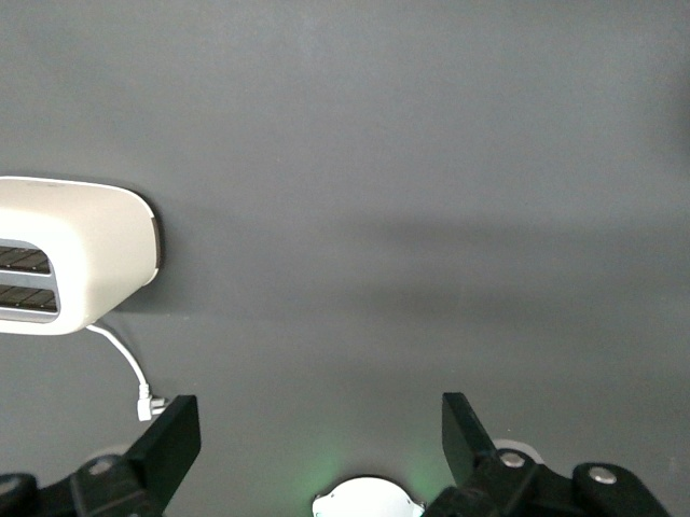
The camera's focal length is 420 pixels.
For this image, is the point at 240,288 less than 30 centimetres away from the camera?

no

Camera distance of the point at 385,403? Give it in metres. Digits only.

0.62

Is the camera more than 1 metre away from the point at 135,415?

no

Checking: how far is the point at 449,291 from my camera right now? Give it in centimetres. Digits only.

56

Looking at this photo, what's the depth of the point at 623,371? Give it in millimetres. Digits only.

585

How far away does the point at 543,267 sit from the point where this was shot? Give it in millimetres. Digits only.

538

